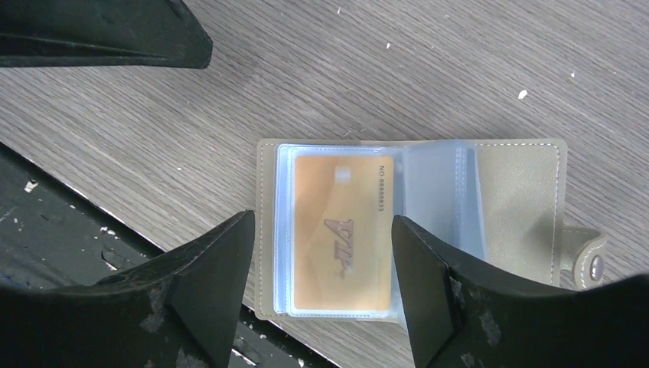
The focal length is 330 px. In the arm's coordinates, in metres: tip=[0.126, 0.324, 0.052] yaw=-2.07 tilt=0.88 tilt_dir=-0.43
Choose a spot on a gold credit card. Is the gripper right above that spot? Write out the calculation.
Gold credit card: at (344, 183)
Going straight down, the gripper lands at: (325, 215)
Error right in the picture: about 0.010 m
Error up in the picture: about 0.018 m
Picture right, in the arm's axes = (cos(yaw), sin(yaw)) = (cos(-2.07), sin(-2.07)) = (-0.479, -0.878)
Picture up, in the arm's axes = (-sin(yaw), cos(yaw)) = (0.878, -0.479)
Move = error right * picture right + error up * picture up = 0.010 * (-0.479, -0.878) + 0.018 * (0.878, -0.479) = (0.011, -0.017) m
Goal = tip + move = (0.126, 0.324) + (0.011, -0.017) = (0.137, 0.307) m
Distance to move = sqrt(0.011^2 + (-0.017)^2) = 0.02025 m
Lined up (within 0.02 m)? 0.02025 >= 0.02, so no
